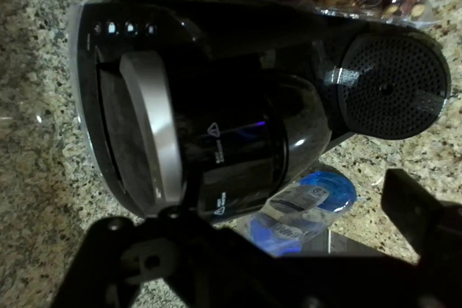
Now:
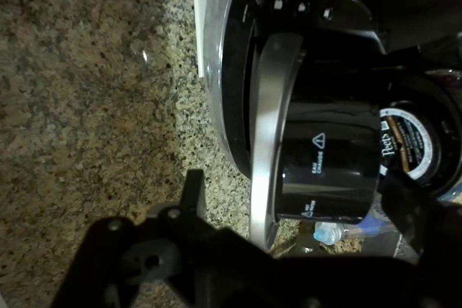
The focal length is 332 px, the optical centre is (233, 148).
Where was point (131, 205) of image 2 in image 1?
[19, 271]
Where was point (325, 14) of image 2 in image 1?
[150, 30]
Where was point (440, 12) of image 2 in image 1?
[268, 29]
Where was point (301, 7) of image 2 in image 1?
[130, 28]
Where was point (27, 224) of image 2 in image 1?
out of view
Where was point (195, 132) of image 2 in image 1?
[90, 179]
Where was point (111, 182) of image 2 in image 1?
out of view
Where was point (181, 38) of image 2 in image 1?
[59, 84]
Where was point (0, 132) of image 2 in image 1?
out of view
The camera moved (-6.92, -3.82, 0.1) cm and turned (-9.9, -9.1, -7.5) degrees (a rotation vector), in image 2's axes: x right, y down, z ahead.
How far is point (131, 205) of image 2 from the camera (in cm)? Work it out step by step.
In image 1: (19, 271)
Lens distortion: small
Corrected for the turn = (19, 271) rotated by (9.9, 9.1, 7.5) degrees = (85, 180)
Disparity in x = 85 - 131 = -46 px
Pixels from centre = 85 - 233 = -148 px
Depth = (focal length * move right - pixels from centre * move ahead) / disparity = (332 * (-6.92) - (-148) * 0.1) / (-46) = (-2297.44 - (-14.8)) / (-46) = -2282.64 / (-46) = 49.6 cm
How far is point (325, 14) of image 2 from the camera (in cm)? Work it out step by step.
In image 1: (150, 30)
Lens distortion: small
Corrected for the turn = (150, 30) rotated by (9.9, 9.1, 7.5) degrees = (221, -43)
Disparity in x = 221 - 325 = -104 px
Pixels from centre = 221 - 233 = -12 px
Depth = (focal length * move right - pixels from centre * move ahead) / disparity = (332 * (-6.92) - (-12) * 0.1) / (-104) = (-2297.44 - (-1.2)) / (-104) = -2296.24 / (-104) = 22.1 cm
